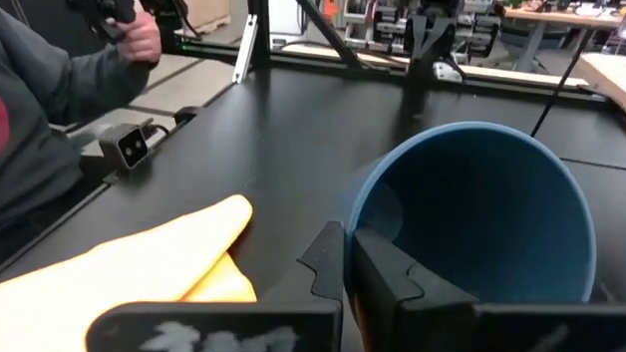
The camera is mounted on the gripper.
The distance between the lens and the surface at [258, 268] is 30.4cm.
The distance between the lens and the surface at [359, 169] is 43.9cm.
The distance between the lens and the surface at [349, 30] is 231.3cm.
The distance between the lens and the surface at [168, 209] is 36.1cm.
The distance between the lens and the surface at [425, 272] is 6.8cm.
